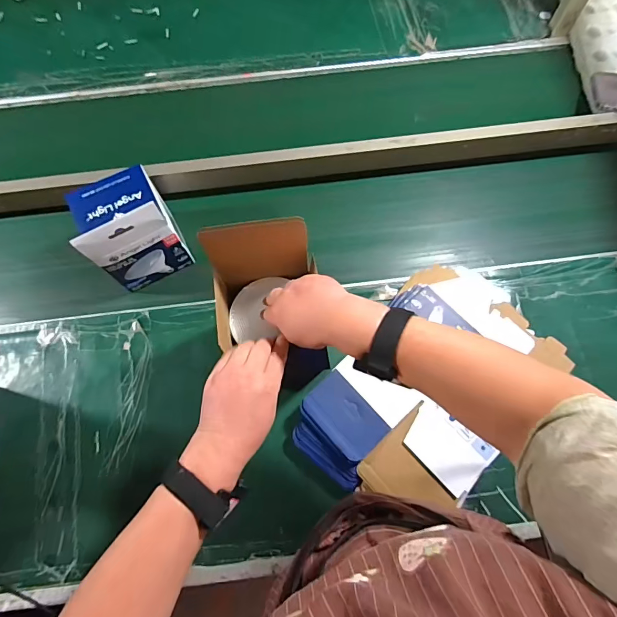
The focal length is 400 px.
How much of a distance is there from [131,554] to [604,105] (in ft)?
3.392

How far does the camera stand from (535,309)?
2.270 feet

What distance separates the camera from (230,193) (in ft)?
2.500

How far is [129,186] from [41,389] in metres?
0.360

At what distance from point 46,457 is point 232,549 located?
32.0 cm

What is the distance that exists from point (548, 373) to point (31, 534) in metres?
0.703

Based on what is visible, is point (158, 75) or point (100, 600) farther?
point (158, 75)

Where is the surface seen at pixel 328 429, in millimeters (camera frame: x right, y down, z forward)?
(29, 174, 571)

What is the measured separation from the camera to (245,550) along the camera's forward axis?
570mm

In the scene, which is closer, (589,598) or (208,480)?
(589,598)

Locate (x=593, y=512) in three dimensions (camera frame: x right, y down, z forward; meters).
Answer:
(0.171, 0.122, 0.238)

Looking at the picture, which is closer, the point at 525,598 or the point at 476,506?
the point at 525,598

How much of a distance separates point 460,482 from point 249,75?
0.880 metres

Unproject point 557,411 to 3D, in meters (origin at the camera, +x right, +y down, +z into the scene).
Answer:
(0.179, 0.074, 0.285)

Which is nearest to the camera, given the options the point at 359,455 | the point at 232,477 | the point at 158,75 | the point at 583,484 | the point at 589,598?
the point at 589,598

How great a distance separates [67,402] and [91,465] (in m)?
0.109

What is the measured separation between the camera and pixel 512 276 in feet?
2.339

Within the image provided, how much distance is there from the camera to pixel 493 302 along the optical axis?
64.5cm

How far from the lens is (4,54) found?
2.977 feet

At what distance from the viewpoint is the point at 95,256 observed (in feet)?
1.856

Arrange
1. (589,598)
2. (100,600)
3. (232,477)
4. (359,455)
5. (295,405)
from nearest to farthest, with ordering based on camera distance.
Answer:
(589,598) < (100,600) < (232,477) < (359,455) < (295,405)

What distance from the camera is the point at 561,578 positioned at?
0.229 m

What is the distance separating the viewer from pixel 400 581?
0.270 meters
